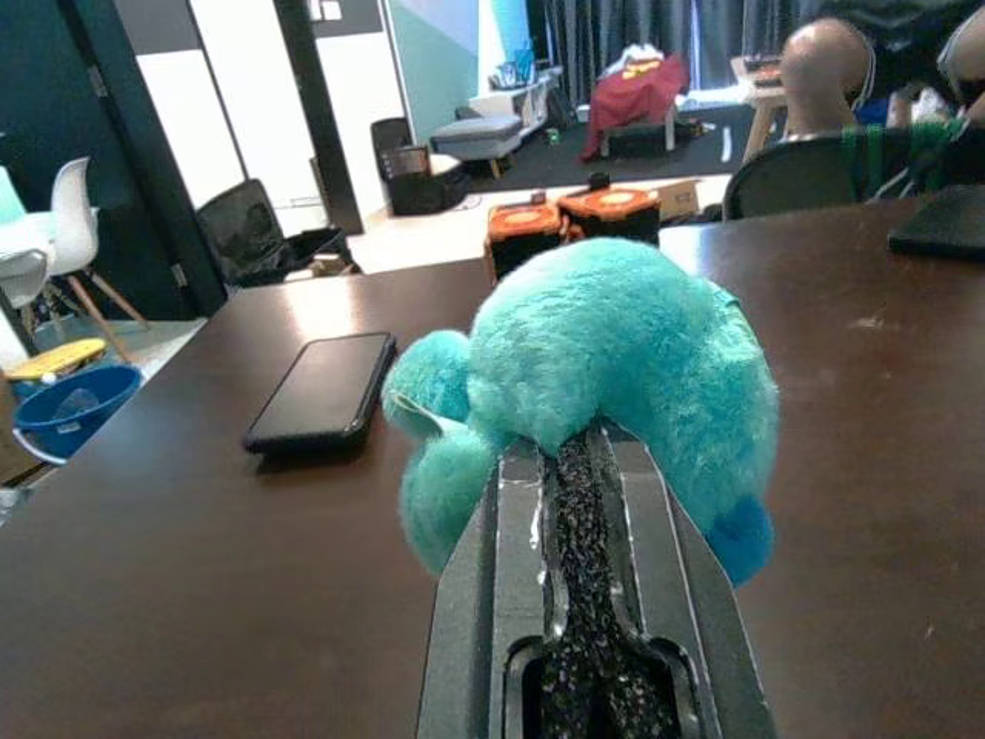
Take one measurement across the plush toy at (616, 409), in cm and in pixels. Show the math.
Real size ≈ 7.8 cm
Endpoints: (383, 400), (777, 416)
Apparent size = √((777 − 383)² + (416 − 400)²) = 394 px
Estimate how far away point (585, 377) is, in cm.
10.8
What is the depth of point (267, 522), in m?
0.35
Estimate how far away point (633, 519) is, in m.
0.08
